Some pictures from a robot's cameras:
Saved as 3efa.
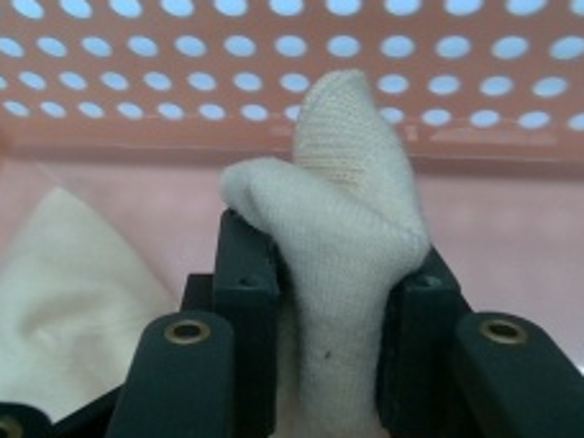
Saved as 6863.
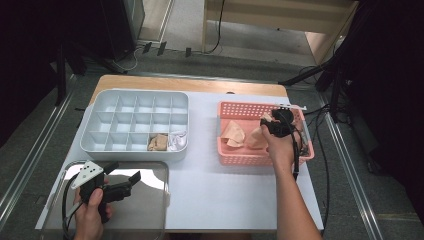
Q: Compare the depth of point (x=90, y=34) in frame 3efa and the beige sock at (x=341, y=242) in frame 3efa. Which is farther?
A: point (x=90, y=34) in frame 3efa
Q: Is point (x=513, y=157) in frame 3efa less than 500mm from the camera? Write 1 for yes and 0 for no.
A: 1
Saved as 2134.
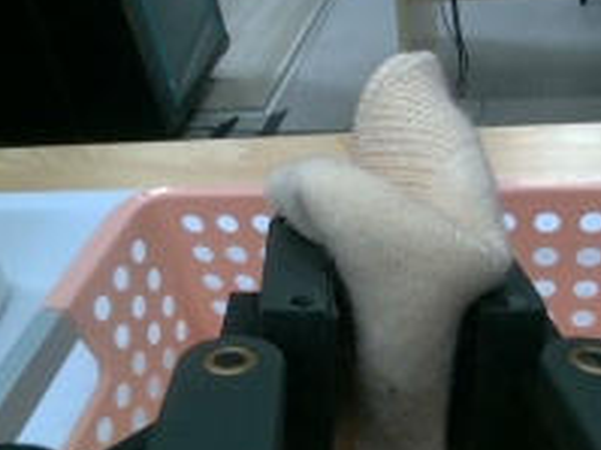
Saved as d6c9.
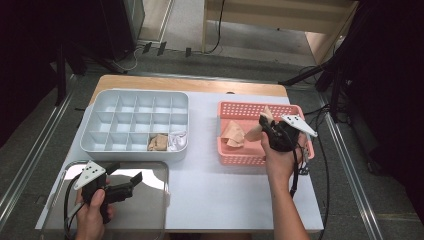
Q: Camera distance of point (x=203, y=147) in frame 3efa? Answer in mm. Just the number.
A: 207
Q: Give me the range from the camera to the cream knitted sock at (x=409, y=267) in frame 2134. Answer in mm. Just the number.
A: 81
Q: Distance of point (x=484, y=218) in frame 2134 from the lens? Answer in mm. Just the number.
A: 86
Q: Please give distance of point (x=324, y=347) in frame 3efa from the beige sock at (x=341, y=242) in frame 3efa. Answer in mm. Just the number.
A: 16
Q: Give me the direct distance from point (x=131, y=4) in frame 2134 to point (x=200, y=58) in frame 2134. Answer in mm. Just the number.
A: 439
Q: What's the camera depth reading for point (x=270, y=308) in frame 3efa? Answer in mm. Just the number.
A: 76
